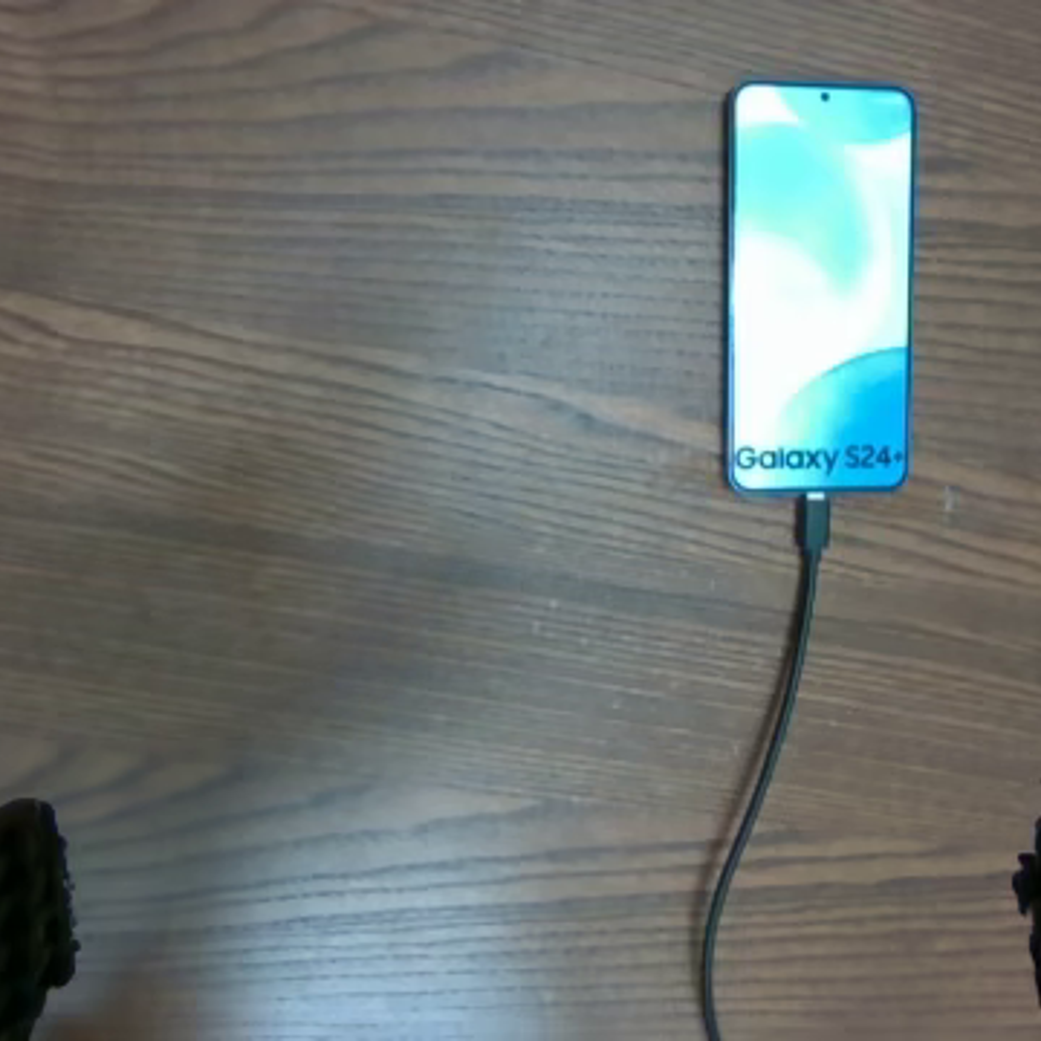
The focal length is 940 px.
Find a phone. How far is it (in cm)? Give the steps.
Location: (819, 134)
Opposite edges: (815, 491), (823, 86)
Size in the image = √((823 − 815)² + (491 − 86)²) = 405 px
True size ≈ 15.6 cm
Depth = focal length × true size / size in the image = 940 × 15.6 / 405 = 36.2 cm
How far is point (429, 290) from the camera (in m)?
0.353
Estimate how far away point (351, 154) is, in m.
0.345
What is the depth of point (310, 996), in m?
0.371
